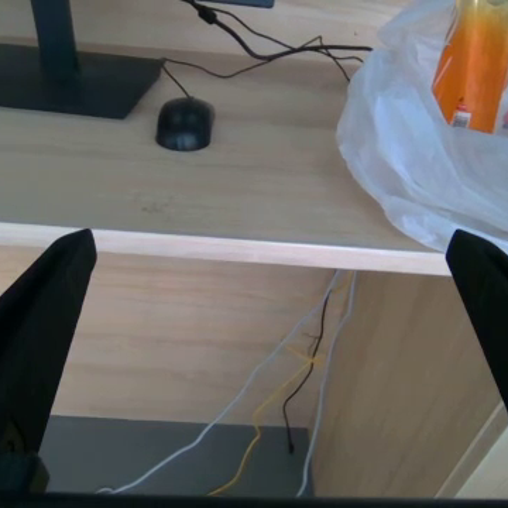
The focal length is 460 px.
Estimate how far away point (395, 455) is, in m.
0.670
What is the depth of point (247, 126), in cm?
47.7
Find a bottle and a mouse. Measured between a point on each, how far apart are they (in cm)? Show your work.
Bottle: at (493, 23), depth ≈ 35.3 cm
Mouse: at (186, 113), depth ≈ 42.1 cm
Offset across the image ≈ 24.8 cm
Depth offset = 42.1 - 35.3 = 6.8 cm
Distance = √(offset across the image² + depth offset²) = √(24.8² + 6.8²) = 25.7 cm
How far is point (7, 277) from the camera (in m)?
0.922
